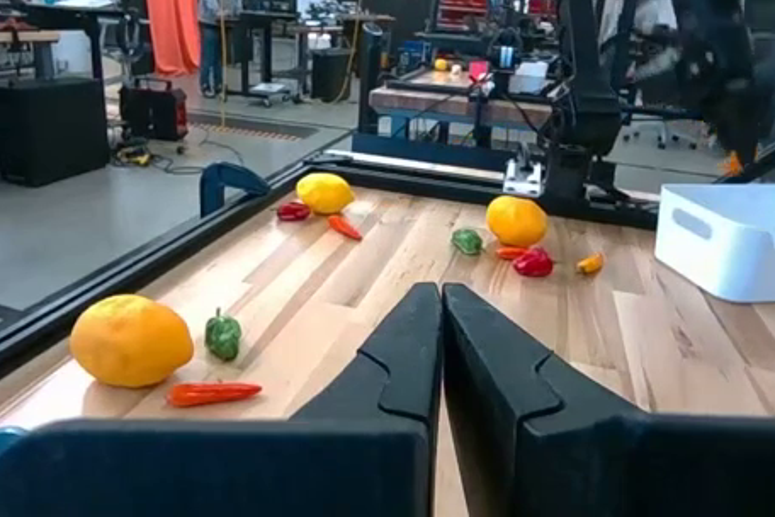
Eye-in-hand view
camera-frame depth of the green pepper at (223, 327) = 39.7cm.
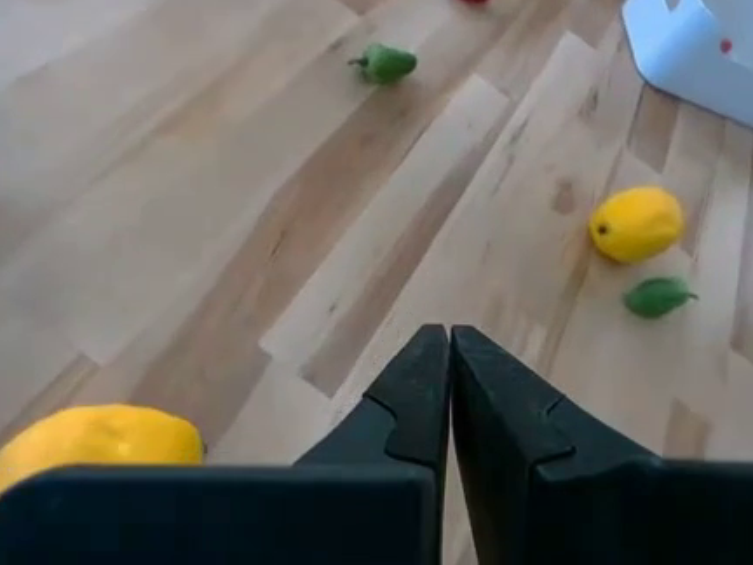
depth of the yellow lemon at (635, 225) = 36.2cm.
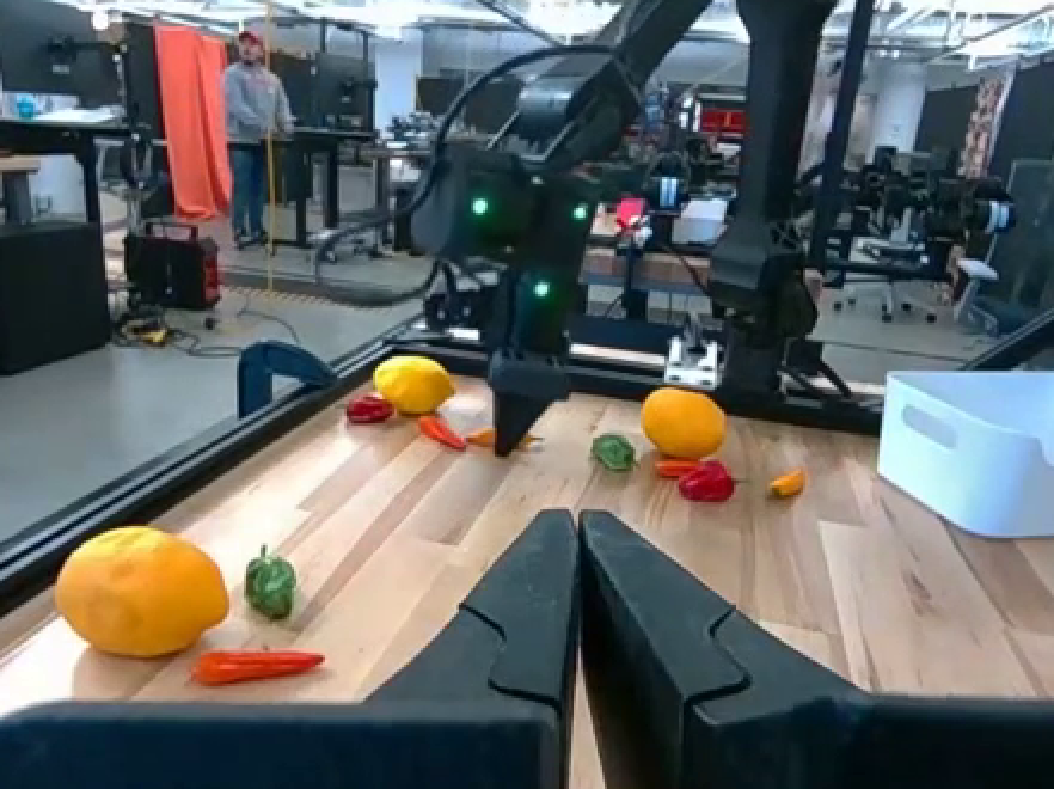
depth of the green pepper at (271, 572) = 39.7cm.
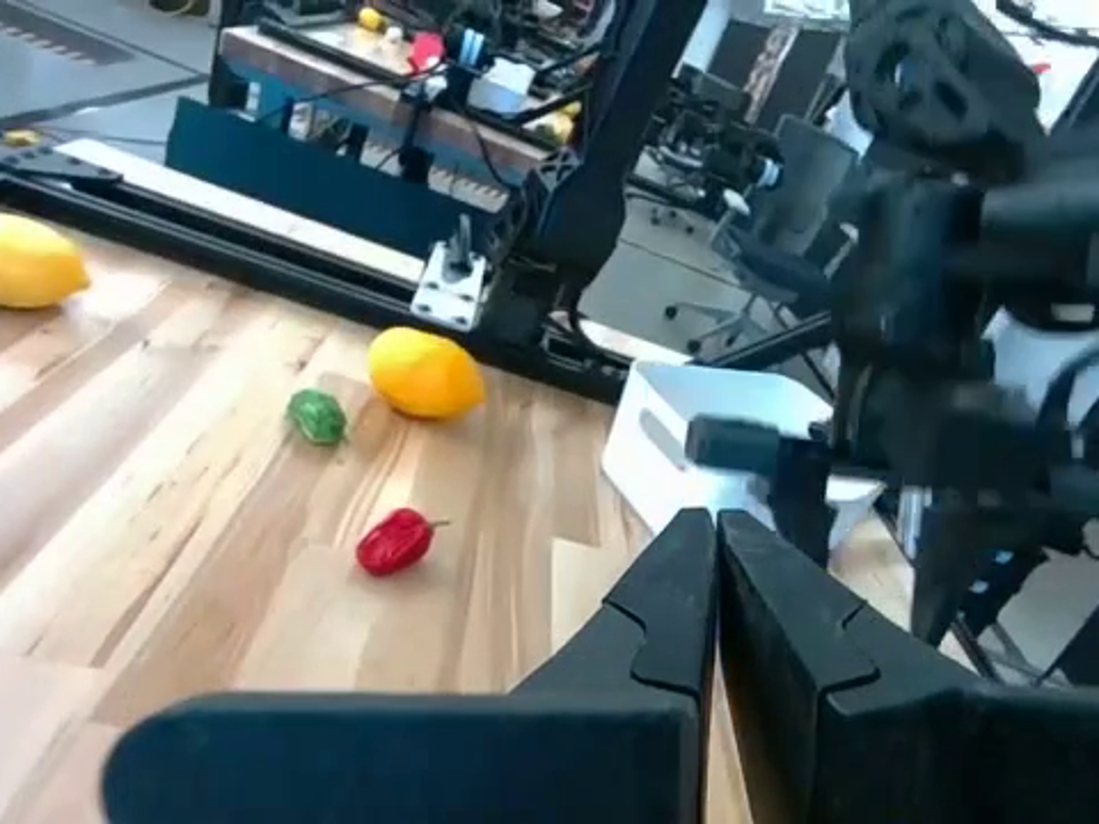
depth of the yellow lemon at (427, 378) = 48.0cm.
